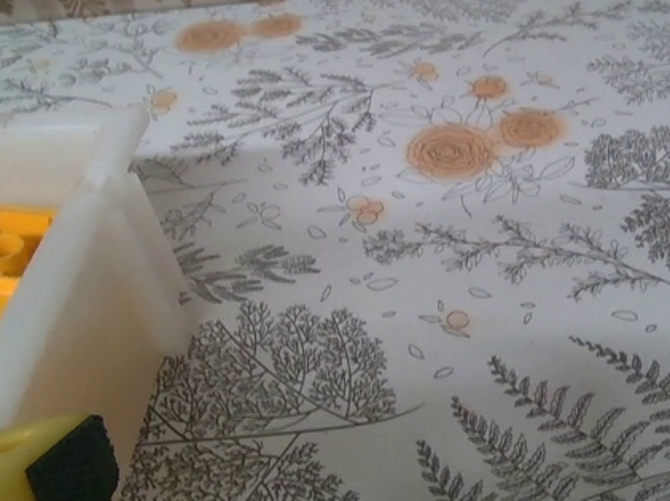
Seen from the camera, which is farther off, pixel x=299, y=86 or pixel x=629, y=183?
Pixel x=299, y=86.
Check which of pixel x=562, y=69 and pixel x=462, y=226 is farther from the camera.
Pixel x=562, y=69.
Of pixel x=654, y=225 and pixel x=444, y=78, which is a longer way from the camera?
Pixel x=444, y=78.
